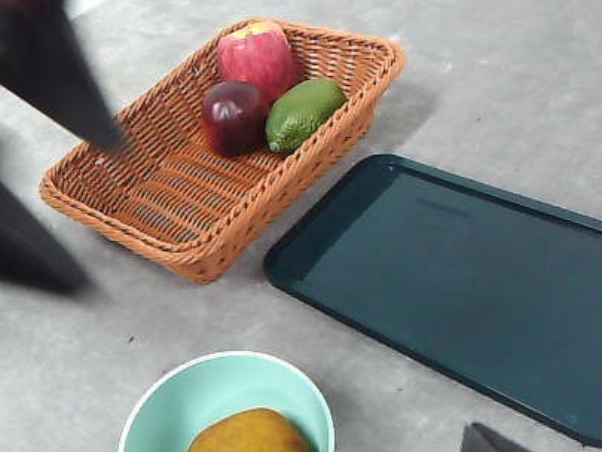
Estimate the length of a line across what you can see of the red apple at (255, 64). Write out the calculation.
Physical span: about 6.6 cm
Endpoints: (222, 78), (291, 51)
Apparent span = sqrt((291 - 222)^2 + (78 - 51)^2) = 74 px
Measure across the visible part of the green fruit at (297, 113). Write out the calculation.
Physical span: about 7.4 cm
Endpoints: (268, 142), (332, 80)
Apparent span = sqrt((332 - 268)^2 + (142 - 80)^2) = 89 px
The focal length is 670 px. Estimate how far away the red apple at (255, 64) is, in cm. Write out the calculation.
Depth = focal length * physical span / apparent span = 670 * 6.6 / 74 = 59.8 cm
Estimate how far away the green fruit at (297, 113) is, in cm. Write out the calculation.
Depth = focal length * physical span / apparent span = 670 * 7.4 / 89 = 55.7 cm
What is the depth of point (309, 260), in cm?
50.6
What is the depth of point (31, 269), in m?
0.222
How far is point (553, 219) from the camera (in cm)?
47.7
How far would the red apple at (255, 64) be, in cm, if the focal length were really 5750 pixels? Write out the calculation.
Depth = focal length * physical span / apparent span = 5750 * 6.6 / 74 = 512.8 cm
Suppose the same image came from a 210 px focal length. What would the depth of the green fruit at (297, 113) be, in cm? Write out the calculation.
Depth = focal length * physical span / apparent span = 210 * 7.4 / 89 = 17.5 cm
